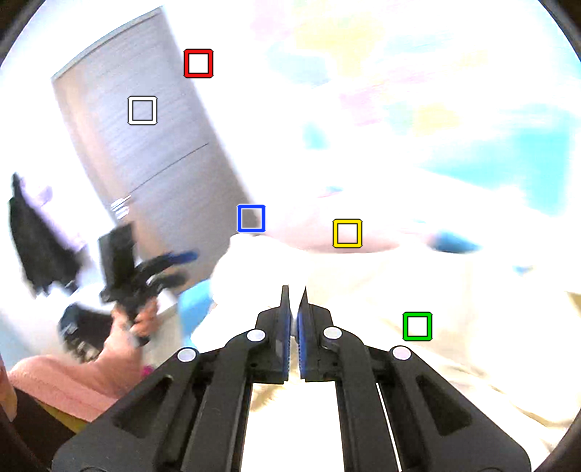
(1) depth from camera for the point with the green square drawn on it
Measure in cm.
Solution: 24.8 centimetres.
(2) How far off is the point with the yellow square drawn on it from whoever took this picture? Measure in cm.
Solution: 42.5 centimetres.
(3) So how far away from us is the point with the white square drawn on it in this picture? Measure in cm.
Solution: 98.2 centimetres.
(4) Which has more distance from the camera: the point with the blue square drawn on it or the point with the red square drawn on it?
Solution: The point with the blue square drawn on it.
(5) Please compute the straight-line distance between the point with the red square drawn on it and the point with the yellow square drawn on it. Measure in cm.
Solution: 132.2 centimetres.
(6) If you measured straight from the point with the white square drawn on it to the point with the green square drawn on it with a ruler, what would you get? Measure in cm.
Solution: 157.3 centimetres.
